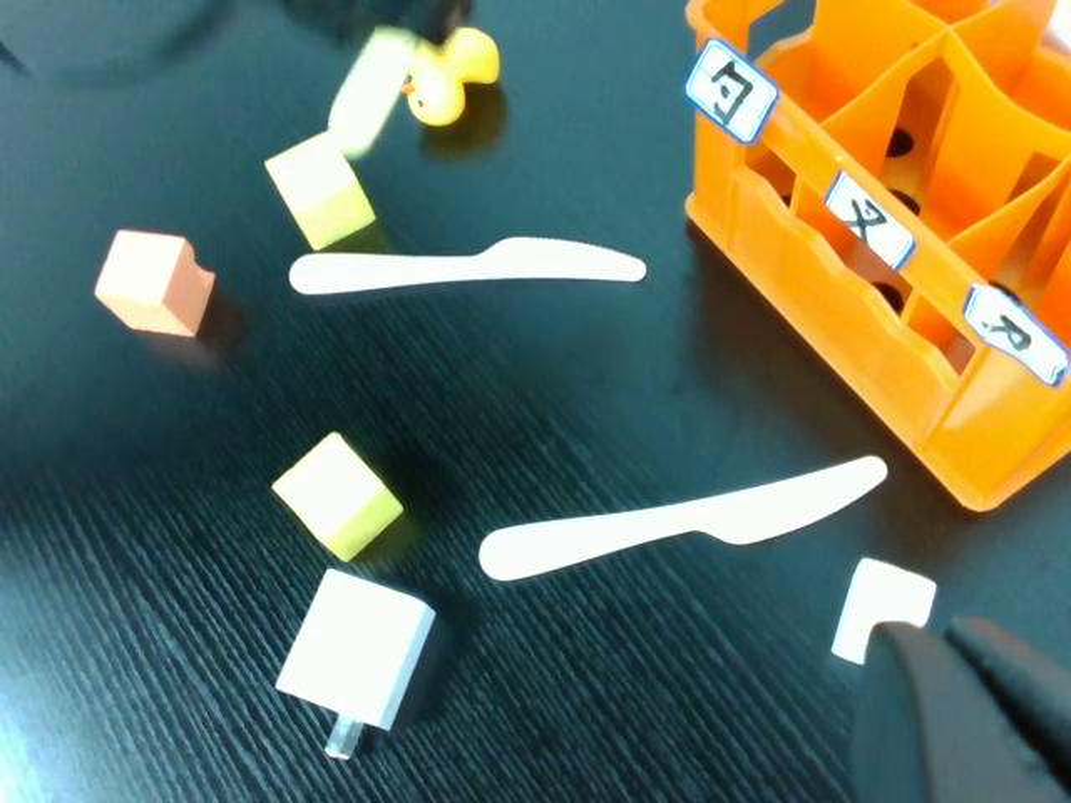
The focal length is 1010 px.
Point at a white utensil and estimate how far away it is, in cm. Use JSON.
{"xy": [745, 517], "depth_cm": 42.7}
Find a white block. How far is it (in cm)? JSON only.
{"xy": [352, 661], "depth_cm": 39.9}
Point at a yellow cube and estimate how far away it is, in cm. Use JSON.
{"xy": [340, 501], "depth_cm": 41.9}
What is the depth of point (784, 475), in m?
0.43
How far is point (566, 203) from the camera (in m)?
0.50
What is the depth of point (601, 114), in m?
0.52
